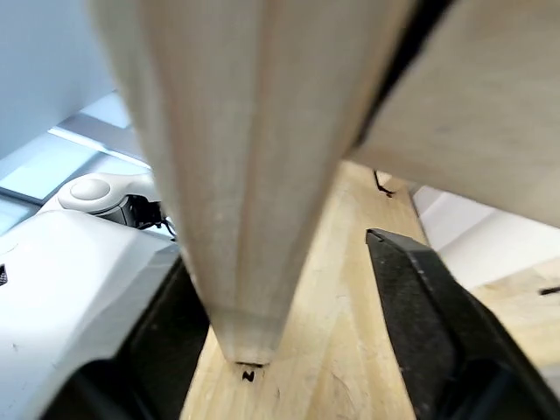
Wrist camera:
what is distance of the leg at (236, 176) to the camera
4.2 centimetres.
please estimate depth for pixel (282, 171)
4.2 centimetres.
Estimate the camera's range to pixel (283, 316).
7.8 centimetres.
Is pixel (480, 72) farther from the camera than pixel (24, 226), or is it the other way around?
Pixel (24, 226).
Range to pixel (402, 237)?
9.1 centimetres.
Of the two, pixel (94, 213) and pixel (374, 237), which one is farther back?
Pixel (94, 213).
